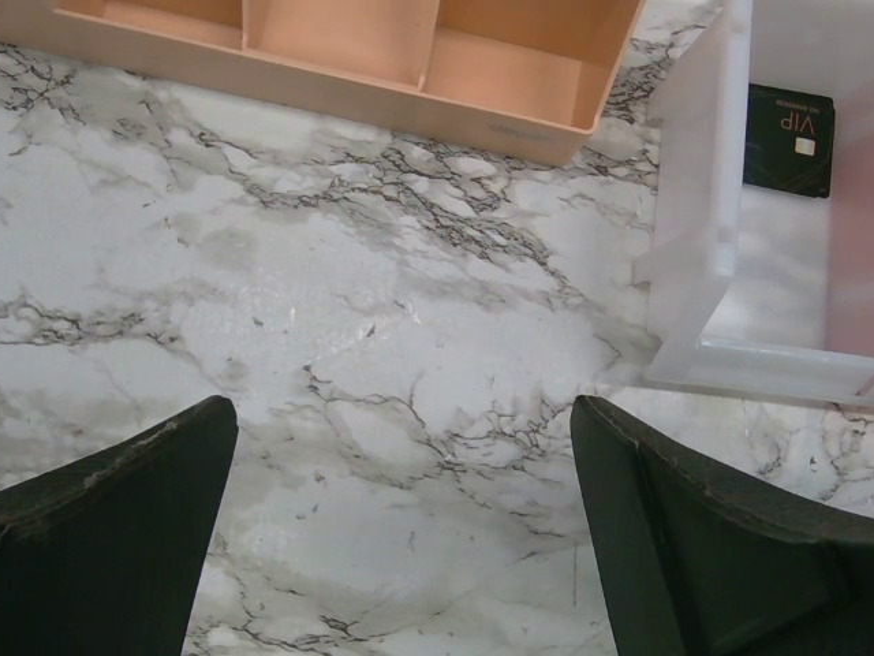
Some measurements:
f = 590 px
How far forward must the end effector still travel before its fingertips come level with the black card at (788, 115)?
I'd say 21.4 cm.
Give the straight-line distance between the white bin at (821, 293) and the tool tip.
Roughly 27.4 cm.
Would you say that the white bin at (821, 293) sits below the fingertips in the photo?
No.
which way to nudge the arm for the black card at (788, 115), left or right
I'm going with right.
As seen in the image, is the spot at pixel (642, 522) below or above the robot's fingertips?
The spot at pixel (642, 522) appears below the robot's fingertips in the image.
